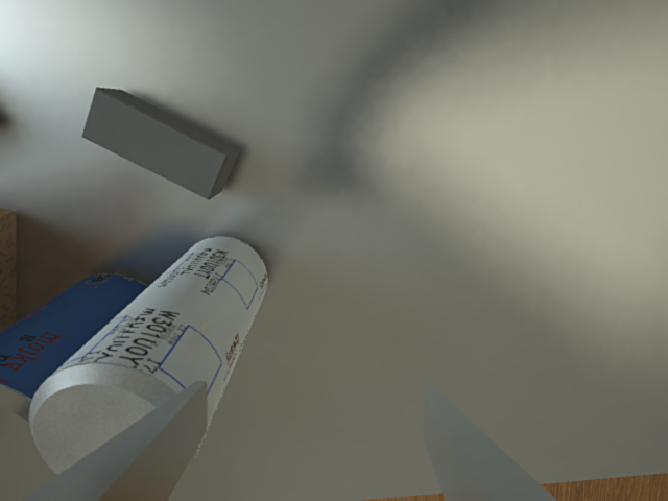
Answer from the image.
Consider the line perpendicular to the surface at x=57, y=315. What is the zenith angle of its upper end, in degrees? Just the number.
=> 90
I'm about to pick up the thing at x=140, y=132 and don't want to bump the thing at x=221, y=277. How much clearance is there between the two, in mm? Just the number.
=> 26
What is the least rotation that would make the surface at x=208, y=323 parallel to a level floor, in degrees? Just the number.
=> 90
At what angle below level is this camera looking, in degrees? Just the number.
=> 71
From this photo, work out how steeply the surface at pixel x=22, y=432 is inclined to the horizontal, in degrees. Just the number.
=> 0
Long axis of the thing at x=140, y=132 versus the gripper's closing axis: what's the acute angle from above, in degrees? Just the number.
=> 26
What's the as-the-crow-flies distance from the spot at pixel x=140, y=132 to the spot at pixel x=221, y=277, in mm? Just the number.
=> 83
